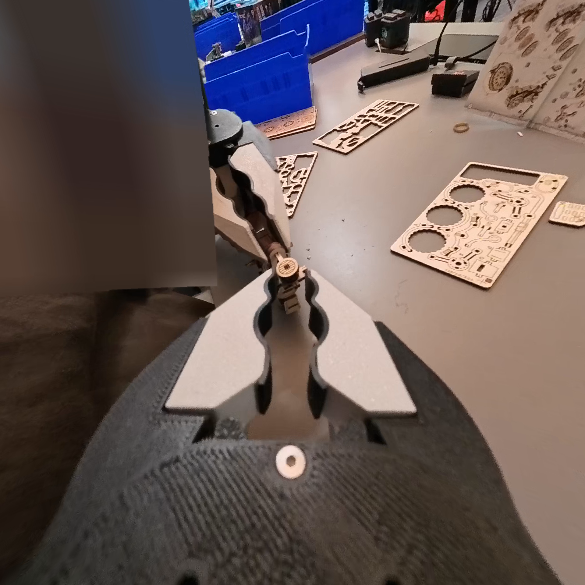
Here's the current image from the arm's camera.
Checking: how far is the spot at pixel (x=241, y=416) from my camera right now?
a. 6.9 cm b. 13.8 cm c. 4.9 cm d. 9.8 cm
a.
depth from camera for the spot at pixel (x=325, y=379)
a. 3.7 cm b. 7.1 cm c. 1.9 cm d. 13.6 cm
b.
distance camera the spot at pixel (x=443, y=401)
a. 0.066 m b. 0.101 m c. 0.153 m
a.
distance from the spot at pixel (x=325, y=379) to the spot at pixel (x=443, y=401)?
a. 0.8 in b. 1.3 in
b.
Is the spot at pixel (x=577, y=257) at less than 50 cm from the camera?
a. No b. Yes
b.
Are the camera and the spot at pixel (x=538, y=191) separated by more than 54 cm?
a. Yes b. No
b.
